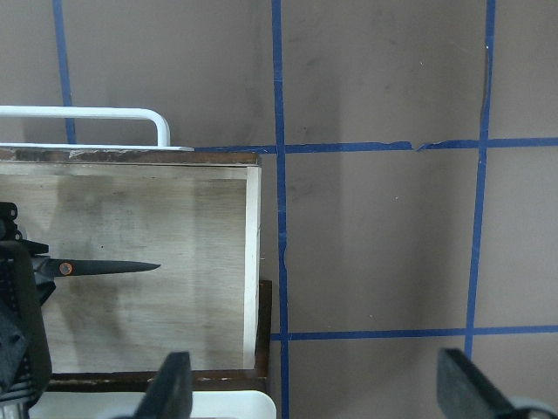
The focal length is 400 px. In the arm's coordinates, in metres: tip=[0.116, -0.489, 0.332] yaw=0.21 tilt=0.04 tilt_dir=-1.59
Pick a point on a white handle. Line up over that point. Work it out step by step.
White handle: pixel (6, 111)
Where the gripper would land: (294, 220)
Offset right in the image ≈ -0.229 m
Offset up in the image ≈ 0.117 m
Image right, in the arm's axes = (cos(yaw), sin(yaw)) = (cos(0.21), sin(0.21)) = (0.978, 0.208)
Image up, in the arm's axes = (-sin(yaw), cos(yaw)) = (-0.208, 0.978)
Move = offset right × image right + offset up × image up = -0.229 × (0.978, 0.208) + 0.117 × (-0.208, 0.978) = (-0.248, 0.067) m
Target = tip + move = (0.116, -0.489) + (-0.248, 0.067) = (-0.132, -0.422) m
Length of the move = √((-0.248)² + 0.067²) = 0.257 m
Lined up before the move (within 0.02 m)? 0.257 ≥ 0.02, so no
